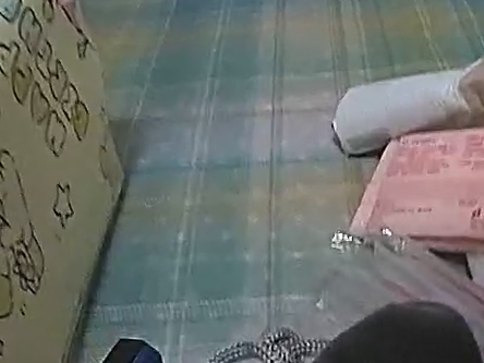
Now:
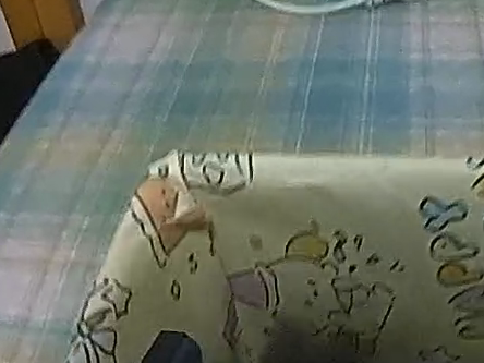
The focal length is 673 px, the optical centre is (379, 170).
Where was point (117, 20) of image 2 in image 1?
out of view
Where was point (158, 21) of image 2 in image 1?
out of view
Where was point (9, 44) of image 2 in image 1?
out of view
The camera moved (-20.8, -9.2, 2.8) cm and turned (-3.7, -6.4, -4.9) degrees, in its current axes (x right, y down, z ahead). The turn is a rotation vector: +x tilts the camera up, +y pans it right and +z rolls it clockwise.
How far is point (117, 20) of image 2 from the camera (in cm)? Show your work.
Same point in image 1: out of view, so can't triangulate
Estimated depth ~ 41.7 cm
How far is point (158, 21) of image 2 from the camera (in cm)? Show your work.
Same point in image 1: out of view, so can't triangulate
Estimated depth ~ 41.4 cm
